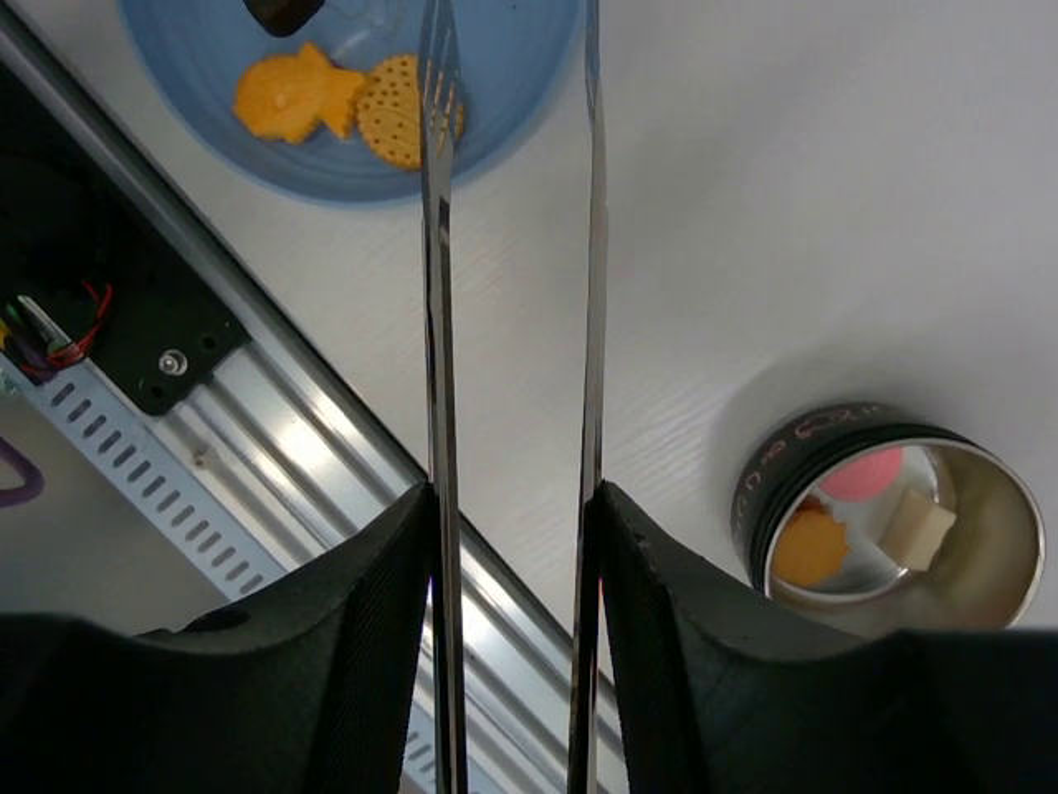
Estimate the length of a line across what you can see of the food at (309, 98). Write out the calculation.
True span ≈ 5.1 cm
Endpoints: (242, 76), (354, 113)
Apparent span = sqrt((354 - 242)^2 + (113 - 76)^2) = 118 px
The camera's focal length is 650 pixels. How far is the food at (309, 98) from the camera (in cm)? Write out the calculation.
Depth = focal length * true span / apparent span = 650 * 5.1 / 118 = 28.1 cm
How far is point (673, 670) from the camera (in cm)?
6.9
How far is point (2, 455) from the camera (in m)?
0.302
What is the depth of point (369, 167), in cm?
29.5
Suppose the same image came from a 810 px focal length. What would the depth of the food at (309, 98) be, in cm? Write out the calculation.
Depth = focal length * true span / apparent span = 810 * 5.1 / 118 = 35.0 cm
